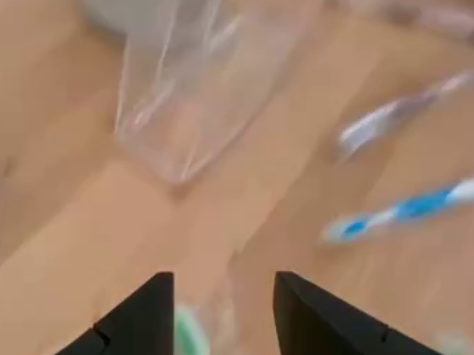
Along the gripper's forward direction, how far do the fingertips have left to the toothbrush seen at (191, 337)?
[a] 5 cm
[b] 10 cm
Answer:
[b] 10 cm
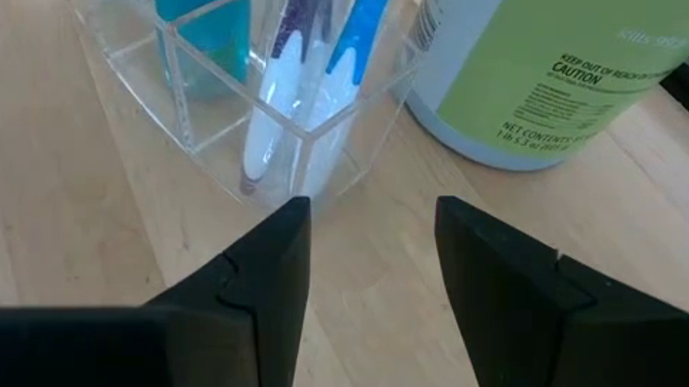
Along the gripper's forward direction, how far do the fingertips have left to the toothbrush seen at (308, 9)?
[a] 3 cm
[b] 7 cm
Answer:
[b] 7 cm
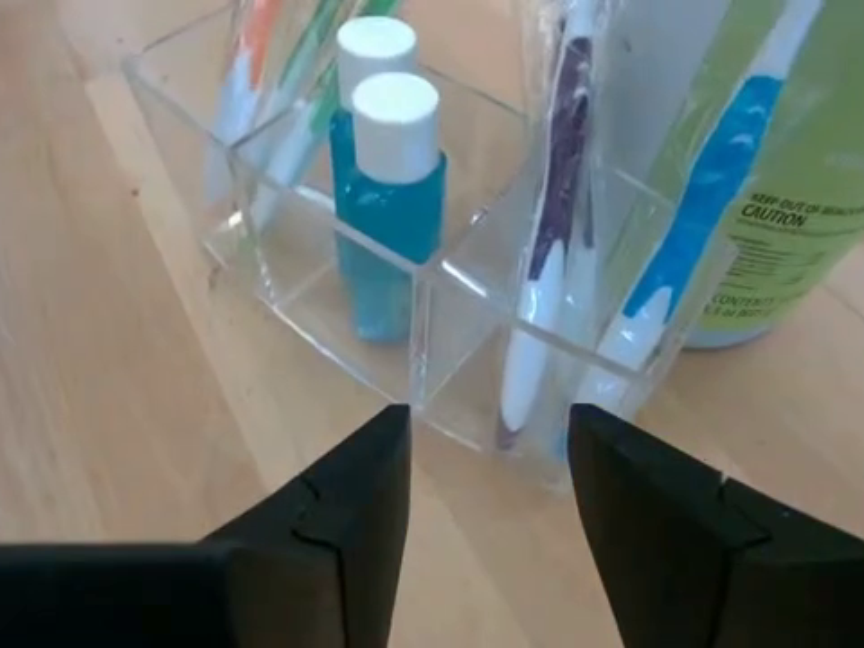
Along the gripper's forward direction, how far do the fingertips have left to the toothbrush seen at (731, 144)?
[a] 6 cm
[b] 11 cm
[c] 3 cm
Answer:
[c] 3 cm
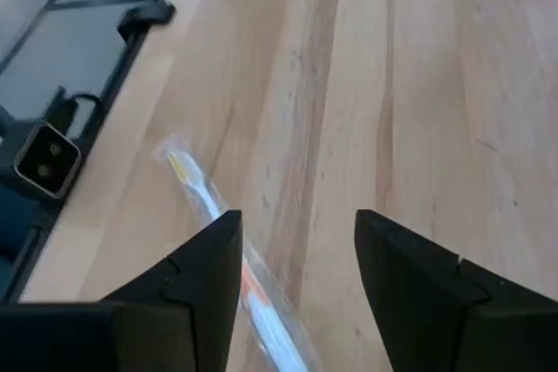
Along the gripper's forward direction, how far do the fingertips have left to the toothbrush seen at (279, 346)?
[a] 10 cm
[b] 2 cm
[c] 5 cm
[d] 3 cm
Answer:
[c] 5 cm
